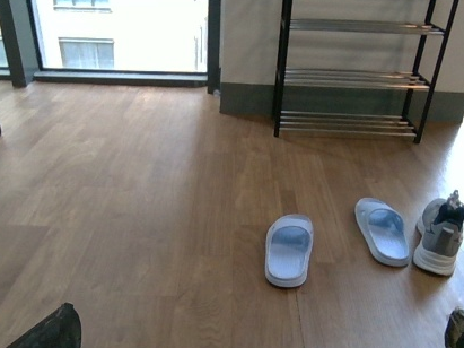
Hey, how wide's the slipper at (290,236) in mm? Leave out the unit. 90
